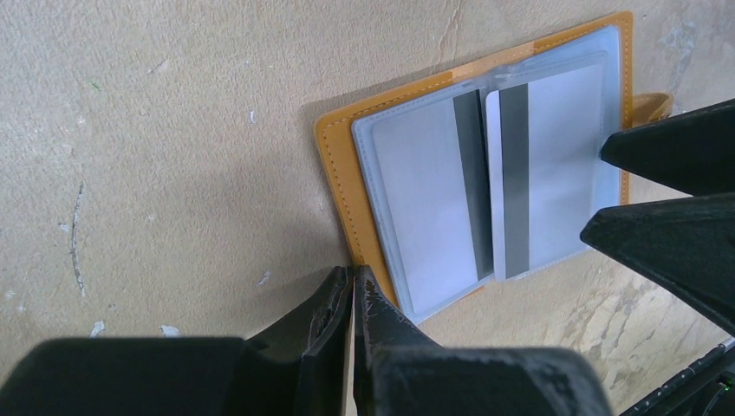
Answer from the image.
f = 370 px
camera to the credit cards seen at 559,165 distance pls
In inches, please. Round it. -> 7 inches
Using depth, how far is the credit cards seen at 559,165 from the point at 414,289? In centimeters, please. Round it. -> 9 centimeters
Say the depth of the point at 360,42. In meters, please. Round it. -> 0.13 meters
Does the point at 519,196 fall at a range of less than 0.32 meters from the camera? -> Yes
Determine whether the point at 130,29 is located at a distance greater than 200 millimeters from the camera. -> No
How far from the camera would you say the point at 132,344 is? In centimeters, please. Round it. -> 3 centimeters
